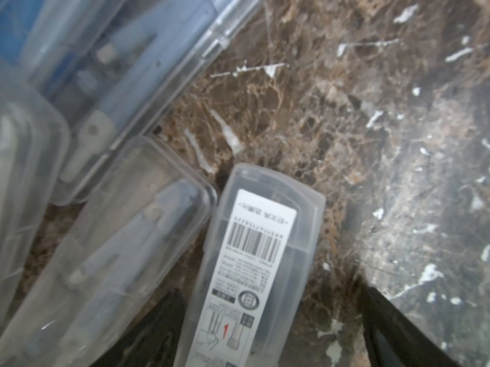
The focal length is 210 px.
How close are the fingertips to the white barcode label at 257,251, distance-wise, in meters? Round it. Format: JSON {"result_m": 0.03}
